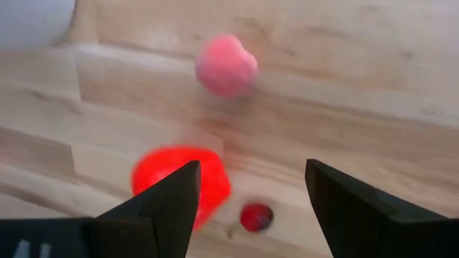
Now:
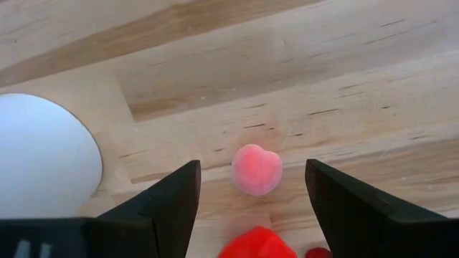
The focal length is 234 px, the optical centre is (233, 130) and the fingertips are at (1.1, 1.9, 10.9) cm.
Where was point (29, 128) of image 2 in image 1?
out of view
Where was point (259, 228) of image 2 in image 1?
[208, 152]
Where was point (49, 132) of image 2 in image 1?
out of view
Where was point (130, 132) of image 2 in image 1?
out of view
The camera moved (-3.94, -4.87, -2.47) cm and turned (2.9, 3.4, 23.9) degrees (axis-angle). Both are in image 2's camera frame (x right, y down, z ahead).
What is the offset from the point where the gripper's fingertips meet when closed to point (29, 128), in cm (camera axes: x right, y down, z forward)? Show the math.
Same point in image 1: out of view, so can't triangulate
Depth by eye ≈ 15.1 cm
Right of the camera ≈ -13.4 cm
Down from the camera ≈ -0.1 cm
Offset = (right, down, depth) − fingertips = (-13.4, -0.1, 15.1) − (1.1, 1.9, 10.9) = (-14.5, -2.0, 4.2) cm
Between the fingers? no
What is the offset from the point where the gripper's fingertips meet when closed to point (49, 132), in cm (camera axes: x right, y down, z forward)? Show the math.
Same point in image 1: out of view, so can't triangulate
Depth by eye ≈ 15.4 cm
Right of the camera ≈ -12.3 cm
Down from the camera ≈ 0.2 cm
Offset = (right, down, depth) − fingertips = (-12.3, 0.2, 15.4) − (1.1, 1.9, 10.9) = (-13.4, -1.7, 4.5) cm
Between the fingers? no
